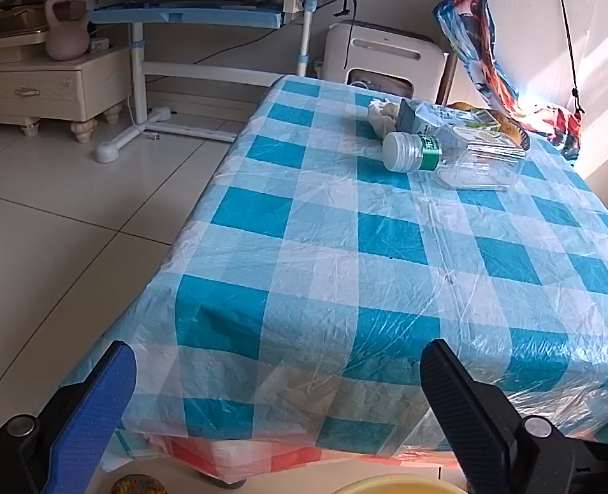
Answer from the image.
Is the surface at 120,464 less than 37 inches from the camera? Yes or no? yes
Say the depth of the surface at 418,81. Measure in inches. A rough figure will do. 42 inches
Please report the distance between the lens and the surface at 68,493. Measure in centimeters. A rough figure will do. 6 centimeters
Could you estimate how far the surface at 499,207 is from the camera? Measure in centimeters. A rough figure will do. 38 centimeters
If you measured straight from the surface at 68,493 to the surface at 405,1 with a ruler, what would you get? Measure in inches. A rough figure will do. 56 inches
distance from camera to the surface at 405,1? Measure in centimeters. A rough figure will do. 111 centimeters
